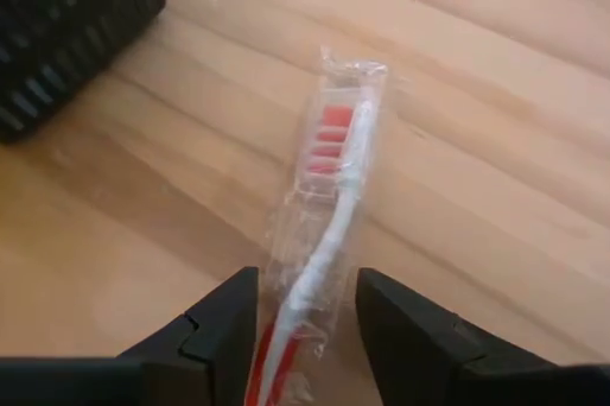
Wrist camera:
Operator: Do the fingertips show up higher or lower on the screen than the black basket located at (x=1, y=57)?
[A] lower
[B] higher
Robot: A
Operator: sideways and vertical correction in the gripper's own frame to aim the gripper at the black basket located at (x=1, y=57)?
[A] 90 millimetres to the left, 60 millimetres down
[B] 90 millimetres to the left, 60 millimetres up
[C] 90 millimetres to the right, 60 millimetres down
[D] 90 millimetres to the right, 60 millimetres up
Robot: B
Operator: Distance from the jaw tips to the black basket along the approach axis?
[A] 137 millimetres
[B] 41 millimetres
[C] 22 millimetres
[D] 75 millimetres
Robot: C
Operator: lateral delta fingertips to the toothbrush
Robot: 7 millimetres to the right.
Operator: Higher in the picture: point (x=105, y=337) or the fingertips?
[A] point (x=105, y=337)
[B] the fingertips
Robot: B
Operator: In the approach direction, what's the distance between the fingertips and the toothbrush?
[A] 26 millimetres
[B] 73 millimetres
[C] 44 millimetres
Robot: A
